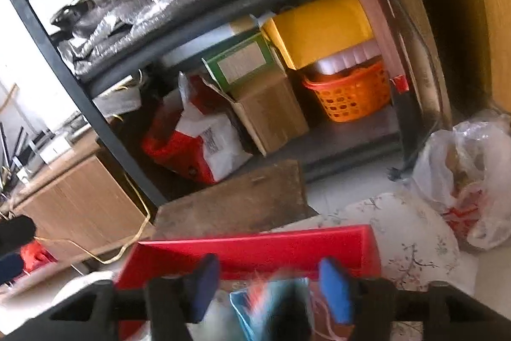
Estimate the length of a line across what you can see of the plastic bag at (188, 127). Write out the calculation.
Physical span ~ 25.2 cm
Edge pixels: (157, 110), (247, 161)
Apparent span = sqrt((247 - 157)**2 + (161 - 110)**2) = 103 px
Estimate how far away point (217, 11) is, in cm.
44.5
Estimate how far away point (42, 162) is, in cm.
69.2
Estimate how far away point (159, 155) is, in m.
0.649
